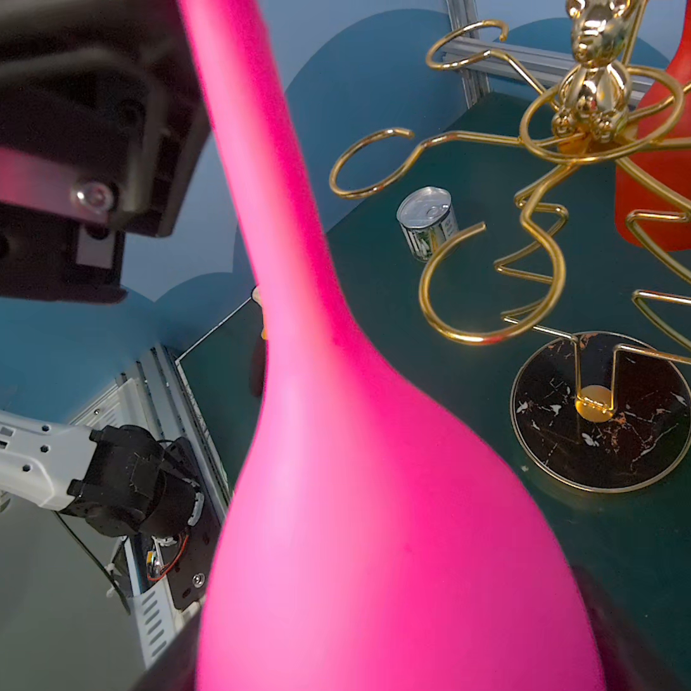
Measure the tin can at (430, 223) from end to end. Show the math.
Physical size ≈ 8.2 cm
Endpoints: (417, 190), (440, 246)
Size in pixels = sqrt((440 - 417)^2 + (246 - 190)^2) = 61 px
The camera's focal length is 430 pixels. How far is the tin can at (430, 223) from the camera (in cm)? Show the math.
Distance from the camera = focal length * physical size / size in pixels = 430 * 8.2 / 61 = 57.8 cm
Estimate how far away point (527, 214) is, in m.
0.16
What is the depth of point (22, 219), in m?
0.10
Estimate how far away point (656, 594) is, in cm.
32.6
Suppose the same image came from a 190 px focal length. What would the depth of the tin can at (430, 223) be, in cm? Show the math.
Distance from the camera = focal length * physical size / size in pixels = 190 * 8.2 / 61 = 25.5 cm
